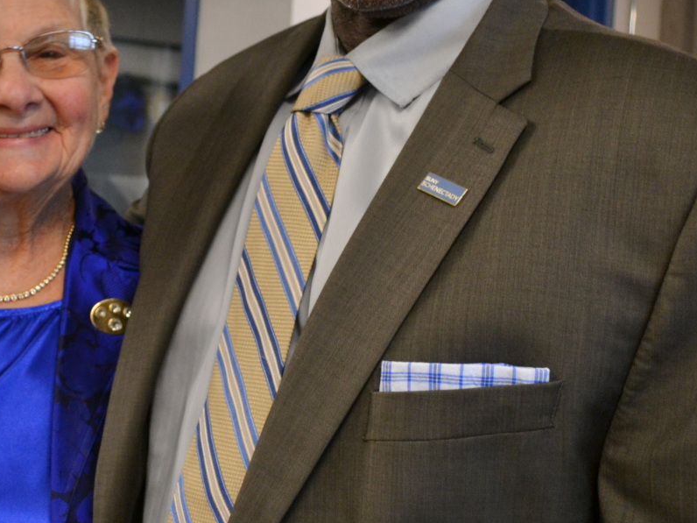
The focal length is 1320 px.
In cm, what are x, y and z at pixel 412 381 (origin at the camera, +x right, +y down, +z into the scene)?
(5, 9, 103)

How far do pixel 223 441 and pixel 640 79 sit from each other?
0.44 meters

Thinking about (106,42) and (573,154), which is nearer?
(573,154)

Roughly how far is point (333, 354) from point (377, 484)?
106 millimetres

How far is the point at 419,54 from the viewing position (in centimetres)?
119

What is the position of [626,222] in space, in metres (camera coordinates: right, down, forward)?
(0.20, -0.03, 1.03)

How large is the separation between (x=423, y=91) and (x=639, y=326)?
30 centimetres

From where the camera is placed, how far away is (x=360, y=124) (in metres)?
1.21

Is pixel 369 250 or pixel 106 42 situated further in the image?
pixel 106 42

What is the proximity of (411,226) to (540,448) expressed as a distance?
196 mm

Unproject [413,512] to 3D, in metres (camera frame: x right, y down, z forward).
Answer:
(0.05, 0.19, 1.02)

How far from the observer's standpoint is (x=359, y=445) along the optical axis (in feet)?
3.42

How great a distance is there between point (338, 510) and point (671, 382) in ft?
0.87

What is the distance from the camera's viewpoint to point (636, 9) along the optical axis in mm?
4626

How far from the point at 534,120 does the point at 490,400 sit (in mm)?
237

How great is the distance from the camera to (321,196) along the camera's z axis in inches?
46.8

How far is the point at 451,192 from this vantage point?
3.53 feet

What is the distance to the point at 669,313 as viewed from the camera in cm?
100

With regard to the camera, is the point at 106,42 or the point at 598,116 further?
the point at 106,42

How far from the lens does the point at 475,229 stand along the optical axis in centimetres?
106

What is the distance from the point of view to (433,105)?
1.12 meters
